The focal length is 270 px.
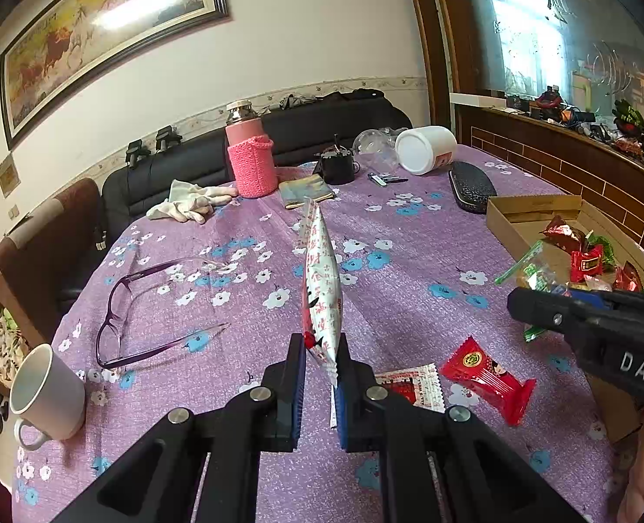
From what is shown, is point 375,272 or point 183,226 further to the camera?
point 183,226

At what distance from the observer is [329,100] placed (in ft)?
4.40

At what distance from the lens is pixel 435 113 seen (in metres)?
1.36

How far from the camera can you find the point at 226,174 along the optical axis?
1.27m

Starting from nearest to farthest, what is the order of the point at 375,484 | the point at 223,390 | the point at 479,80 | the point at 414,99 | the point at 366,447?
the point at 366,447
the point at 375,484
the point at 223,390
the point at 479,80
the point at 414,99

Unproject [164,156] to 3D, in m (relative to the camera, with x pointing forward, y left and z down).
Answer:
(1.197, 0.856, -0.584)

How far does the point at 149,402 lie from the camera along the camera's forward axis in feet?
0.55

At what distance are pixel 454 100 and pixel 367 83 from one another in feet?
1.98

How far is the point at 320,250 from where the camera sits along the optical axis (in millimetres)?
110

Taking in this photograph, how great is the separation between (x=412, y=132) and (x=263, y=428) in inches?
18.79

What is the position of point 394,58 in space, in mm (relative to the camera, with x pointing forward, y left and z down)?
(1343, -480, -1345)

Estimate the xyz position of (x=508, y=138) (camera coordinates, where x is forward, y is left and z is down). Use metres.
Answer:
(0.858, -0.801, -0.539)

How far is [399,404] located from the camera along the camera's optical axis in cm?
7.1

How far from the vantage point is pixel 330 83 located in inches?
54.29

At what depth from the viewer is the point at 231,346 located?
21.3 centimetres

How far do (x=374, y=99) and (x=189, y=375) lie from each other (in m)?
1.60

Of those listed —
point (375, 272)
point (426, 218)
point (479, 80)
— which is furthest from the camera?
point (479, 80)

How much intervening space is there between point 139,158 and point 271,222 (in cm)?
139.8

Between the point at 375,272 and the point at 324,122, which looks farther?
the point at 324,122

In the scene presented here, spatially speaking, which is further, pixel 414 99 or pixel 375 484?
pixel 414 99

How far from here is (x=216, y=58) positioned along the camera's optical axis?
1125 millimetres

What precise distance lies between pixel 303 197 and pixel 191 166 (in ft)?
3.58

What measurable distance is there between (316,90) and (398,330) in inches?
63.65
